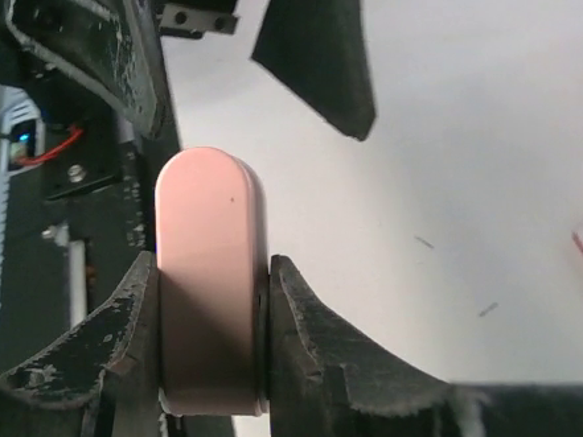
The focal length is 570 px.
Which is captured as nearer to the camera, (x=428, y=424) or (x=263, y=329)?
(x=428, y=424)

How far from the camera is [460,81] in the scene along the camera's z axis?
0.439 metres

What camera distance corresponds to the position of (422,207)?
38.5 centimetres

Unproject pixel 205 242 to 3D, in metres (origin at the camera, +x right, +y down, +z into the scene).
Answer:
(-0.019, 0.005, 0.125)

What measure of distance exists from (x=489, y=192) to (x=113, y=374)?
345mm

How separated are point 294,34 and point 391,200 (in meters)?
0.183

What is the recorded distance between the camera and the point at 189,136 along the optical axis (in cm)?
46.3

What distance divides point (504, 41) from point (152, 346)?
0.425 meters

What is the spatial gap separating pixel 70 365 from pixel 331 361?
0.121 ft

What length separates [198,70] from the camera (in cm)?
50.9

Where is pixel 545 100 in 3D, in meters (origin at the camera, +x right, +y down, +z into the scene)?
(0.175, -0.082, 0.413)

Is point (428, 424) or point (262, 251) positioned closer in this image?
point (428, 424)

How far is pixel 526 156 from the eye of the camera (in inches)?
15.42

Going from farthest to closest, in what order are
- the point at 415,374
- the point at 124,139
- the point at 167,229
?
the point at 124,139 → the point at 167,229 → the point at 415,374

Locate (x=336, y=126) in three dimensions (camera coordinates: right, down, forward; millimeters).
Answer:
(16, -35, 219)

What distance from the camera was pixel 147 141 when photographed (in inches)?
18.68

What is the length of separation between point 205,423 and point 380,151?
0.722 ft

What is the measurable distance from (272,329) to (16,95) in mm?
519

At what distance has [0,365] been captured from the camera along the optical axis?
37.3 cm

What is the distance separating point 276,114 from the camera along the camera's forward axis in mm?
458

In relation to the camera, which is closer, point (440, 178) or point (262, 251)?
point (262, 251)

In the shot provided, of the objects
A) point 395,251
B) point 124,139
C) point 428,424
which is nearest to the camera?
point 428,424

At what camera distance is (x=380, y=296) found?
1.169ft
